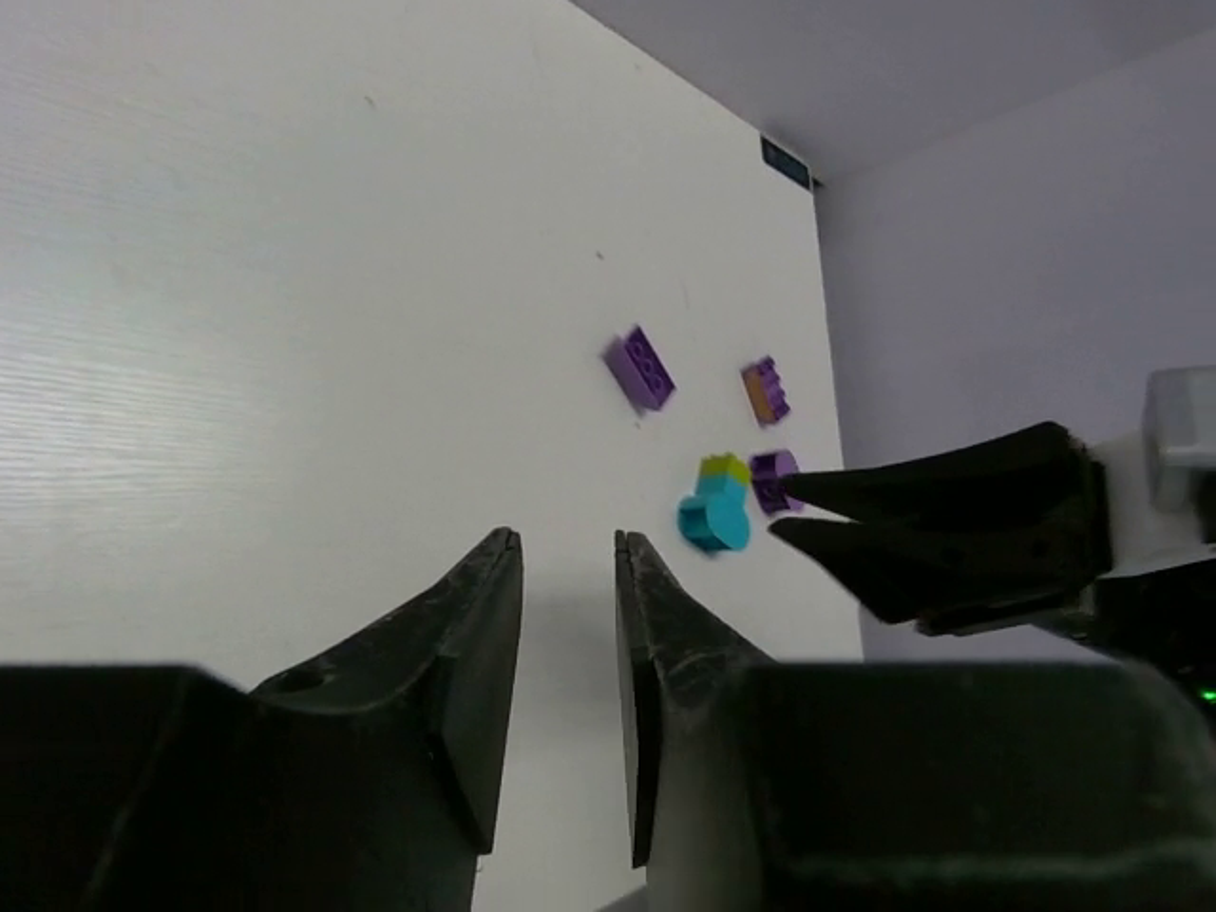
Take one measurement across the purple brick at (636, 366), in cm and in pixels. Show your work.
Actual span ≈ 6.4 cm
Edge pixels: (617, 338), (662, 404)
Span in pixels = √((662 − 617)² + (404 − 338)²) = 80 px
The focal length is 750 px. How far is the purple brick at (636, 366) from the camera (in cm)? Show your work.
Distance from the camera = focal length × actual span ÷ span in pixels = 750 × 6.4 ÷ 80 = 60.0 cm
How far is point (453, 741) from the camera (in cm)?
8.6
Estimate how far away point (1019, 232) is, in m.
0.793
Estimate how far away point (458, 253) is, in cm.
49.4
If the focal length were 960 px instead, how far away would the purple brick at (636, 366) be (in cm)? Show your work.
Distance from the camera = focal length × actual span ÷ span in pixels = 960 × 6.4 ÷ 80 = 76.8 cm
